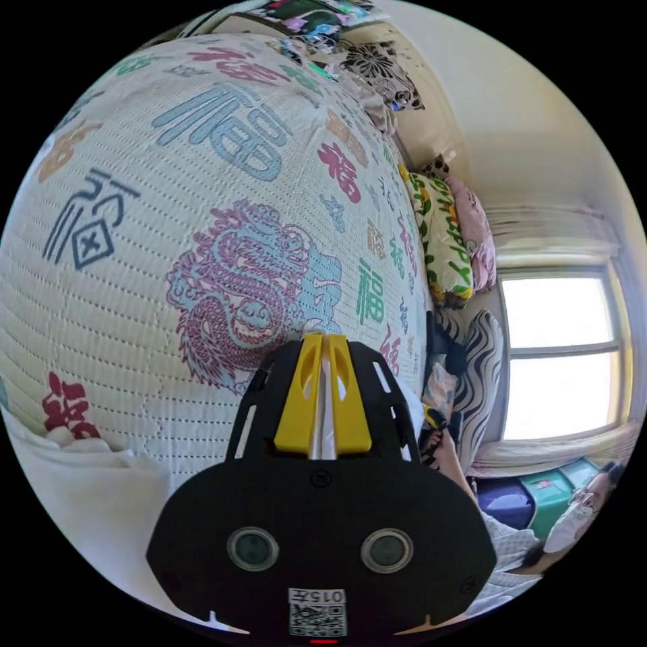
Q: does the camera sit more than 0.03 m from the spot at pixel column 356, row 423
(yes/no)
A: Yes.
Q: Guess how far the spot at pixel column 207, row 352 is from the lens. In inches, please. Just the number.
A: 4.2
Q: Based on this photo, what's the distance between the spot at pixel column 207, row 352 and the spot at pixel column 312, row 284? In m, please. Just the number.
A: 0.117
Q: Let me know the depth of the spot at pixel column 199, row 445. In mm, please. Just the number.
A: 95
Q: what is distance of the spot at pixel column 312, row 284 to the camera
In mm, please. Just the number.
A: 186
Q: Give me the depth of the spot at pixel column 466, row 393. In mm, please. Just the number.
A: 697
